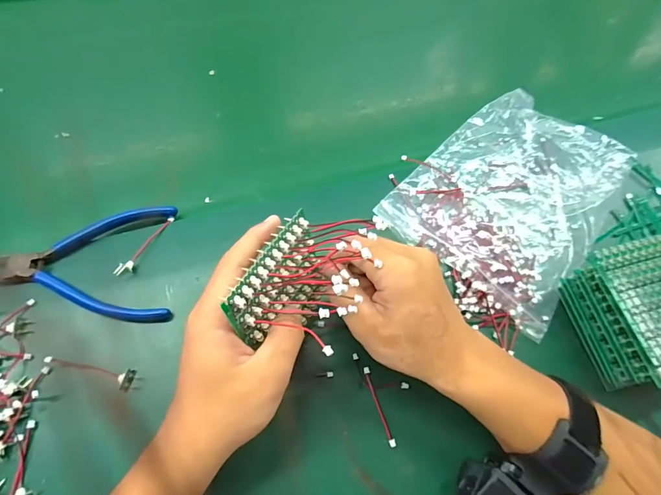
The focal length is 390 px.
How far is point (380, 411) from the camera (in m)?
0.291
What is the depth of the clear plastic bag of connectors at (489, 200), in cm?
37.9
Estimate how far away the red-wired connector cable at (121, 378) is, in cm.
28.6
